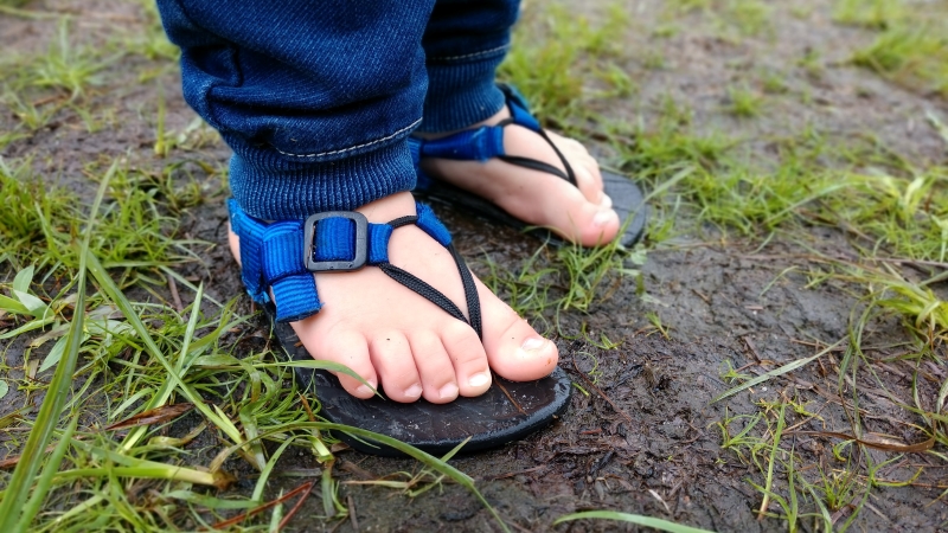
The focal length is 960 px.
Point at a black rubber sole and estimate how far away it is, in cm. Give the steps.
Position in the image: (436, 419)
Endpoints: (303, 386), (559, 415)
Apparent size = √((559 - 303)² + (415 - 386)²) = 258 px
Actual size ≈ 6.9 cm
Depth = focal length × actual size / apparent size = 960 × 6.9 / 258 = 25.7 cm
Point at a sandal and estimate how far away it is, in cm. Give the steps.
Position in the image: (377, 413)
Endpoints: (228, 203), (514, 440)
Apparent size = √((514 - 228)² + (440 - 203)²) = 371 px
Actual size ≈ 10.4 cm
Depth = focal length × actual size / apparent size = 960 × 10.4 / 371 = 26.9 cm
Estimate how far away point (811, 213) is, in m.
0.361
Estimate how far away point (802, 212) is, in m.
0.362
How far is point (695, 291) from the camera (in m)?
0.319
